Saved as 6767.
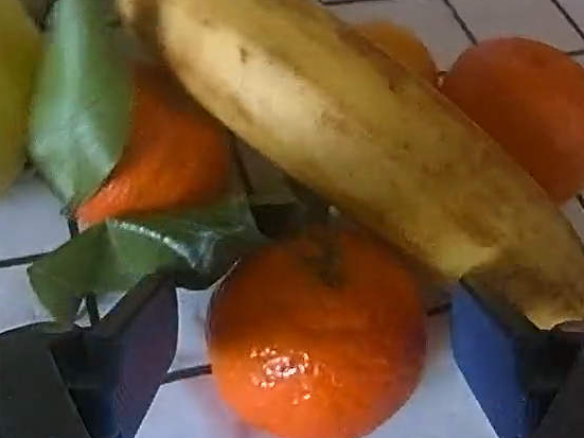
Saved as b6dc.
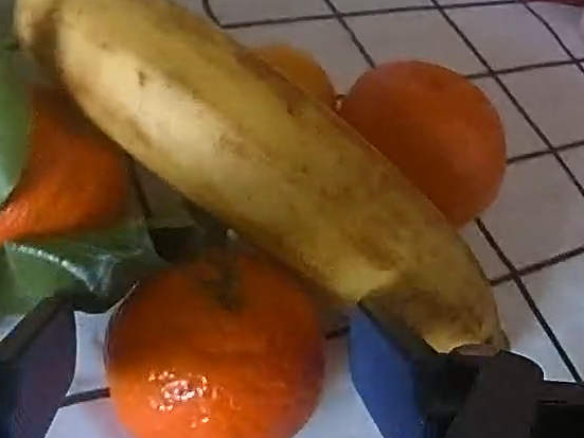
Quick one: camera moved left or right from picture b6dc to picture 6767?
left
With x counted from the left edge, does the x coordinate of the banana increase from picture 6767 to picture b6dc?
no
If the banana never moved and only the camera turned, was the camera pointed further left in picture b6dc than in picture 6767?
no
